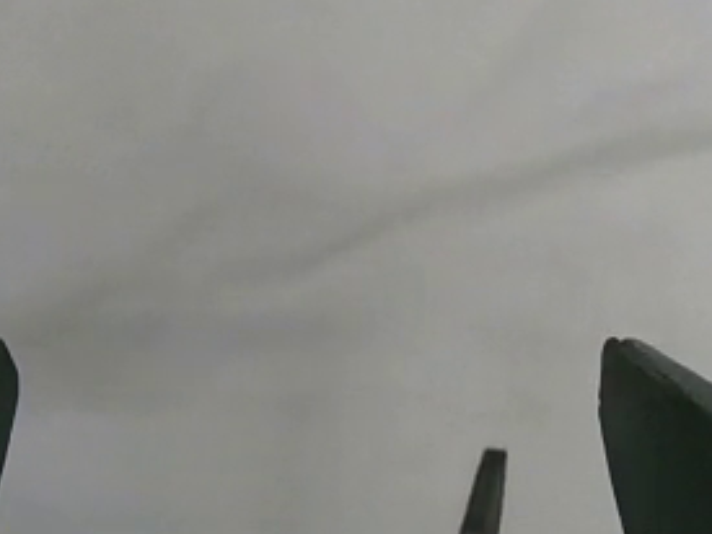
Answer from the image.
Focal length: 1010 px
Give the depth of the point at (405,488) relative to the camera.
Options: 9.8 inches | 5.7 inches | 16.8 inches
9.8 inches
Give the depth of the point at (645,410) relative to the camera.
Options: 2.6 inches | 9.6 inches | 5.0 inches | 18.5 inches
5.0 inches
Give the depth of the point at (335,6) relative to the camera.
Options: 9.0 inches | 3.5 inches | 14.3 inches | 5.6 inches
9.0 inches
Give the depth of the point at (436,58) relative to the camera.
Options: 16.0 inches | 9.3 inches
9.3 inches
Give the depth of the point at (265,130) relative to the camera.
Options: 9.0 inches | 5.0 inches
9.0 inches
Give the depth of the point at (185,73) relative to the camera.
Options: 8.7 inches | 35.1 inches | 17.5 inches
8.7 inches
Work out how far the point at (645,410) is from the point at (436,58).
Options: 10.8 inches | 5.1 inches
5.1 inches
